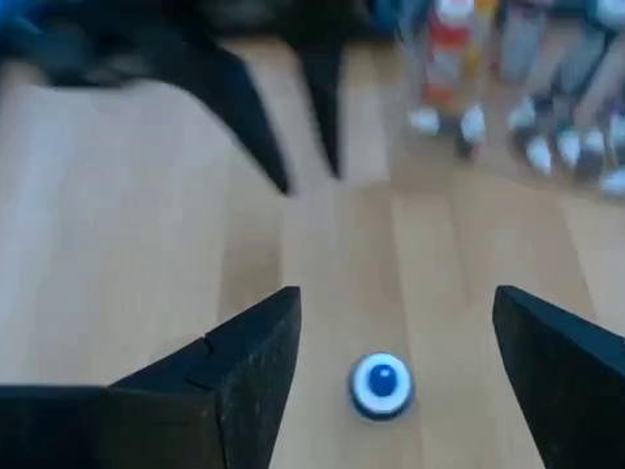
Distance from the claw tips to the bottle at (380, 383) is estimated at 186 millimeters.
